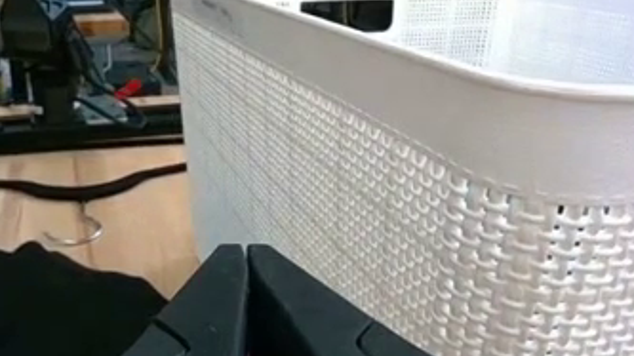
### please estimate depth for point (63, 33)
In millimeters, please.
Estimated at 668 millimeters.

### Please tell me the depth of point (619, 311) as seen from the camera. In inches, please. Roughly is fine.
Point (619, 311) sits about 7 inches away.

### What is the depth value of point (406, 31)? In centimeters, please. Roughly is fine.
Close to 51 centimeters.

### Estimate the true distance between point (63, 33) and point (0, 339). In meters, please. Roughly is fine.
Around 0.46 meters, point to point.

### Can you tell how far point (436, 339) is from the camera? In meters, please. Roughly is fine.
That's 0.19 meters.

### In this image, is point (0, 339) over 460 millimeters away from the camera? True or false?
False.

